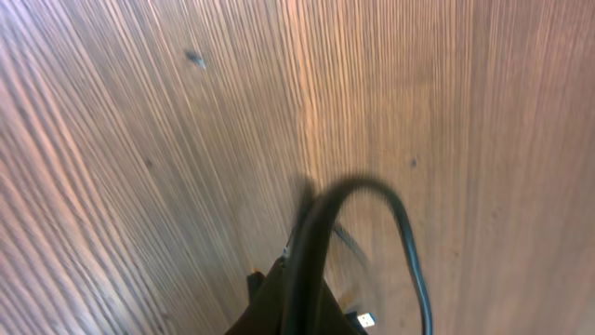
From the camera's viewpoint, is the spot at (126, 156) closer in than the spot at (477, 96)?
Yes.
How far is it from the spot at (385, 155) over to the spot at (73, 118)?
Roughly 19.3cm.
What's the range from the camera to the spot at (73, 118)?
Roughly 15.3cm.
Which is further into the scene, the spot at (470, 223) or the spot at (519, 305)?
The spot at (519, 305).
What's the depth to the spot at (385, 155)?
Roughly 22.2cm.
